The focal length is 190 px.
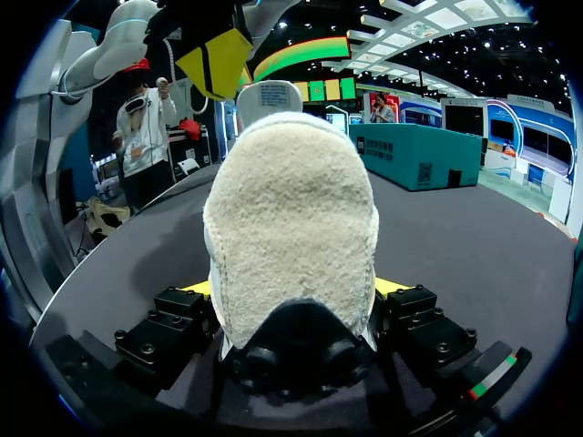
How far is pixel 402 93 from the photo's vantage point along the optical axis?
527.4 centimetres

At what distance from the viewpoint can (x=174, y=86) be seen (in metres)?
3.475

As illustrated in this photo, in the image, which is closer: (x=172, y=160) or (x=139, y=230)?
(x=139, y=230)

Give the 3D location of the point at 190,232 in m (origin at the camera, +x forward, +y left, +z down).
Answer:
(0.253, 0.151, 0.033)

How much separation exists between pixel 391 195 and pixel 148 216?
50.0 centimetres

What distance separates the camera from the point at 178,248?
216mm

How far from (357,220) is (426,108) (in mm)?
7083

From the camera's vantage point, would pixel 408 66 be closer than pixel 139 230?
No

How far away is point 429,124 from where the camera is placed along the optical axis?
14.503 feet

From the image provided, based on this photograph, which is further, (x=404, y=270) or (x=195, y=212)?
(x=195, y=212)

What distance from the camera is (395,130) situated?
0.360 metres

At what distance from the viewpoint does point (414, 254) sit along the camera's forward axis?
17.2 cm

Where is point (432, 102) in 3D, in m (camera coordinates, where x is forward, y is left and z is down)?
(4.736, -4.934, -3.834)

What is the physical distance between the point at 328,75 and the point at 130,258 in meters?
7.280

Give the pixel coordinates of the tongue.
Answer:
[274, 96]

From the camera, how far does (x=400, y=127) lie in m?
0.341

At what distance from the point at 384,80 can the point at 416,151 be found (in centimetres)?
755.1

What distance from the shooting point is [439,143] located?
309 millimetres
